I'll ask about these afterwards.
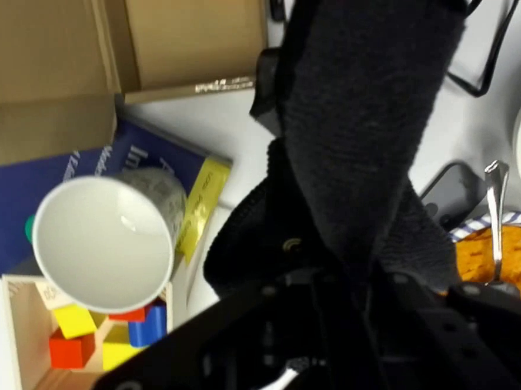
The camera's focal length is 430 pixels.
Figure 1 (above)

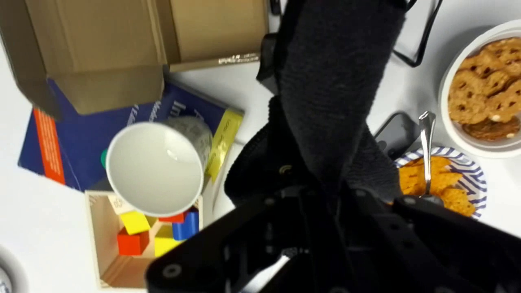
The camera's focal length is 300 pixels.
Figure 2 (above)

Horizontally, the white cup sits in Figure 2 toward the left.
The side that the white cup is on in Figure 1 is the left.
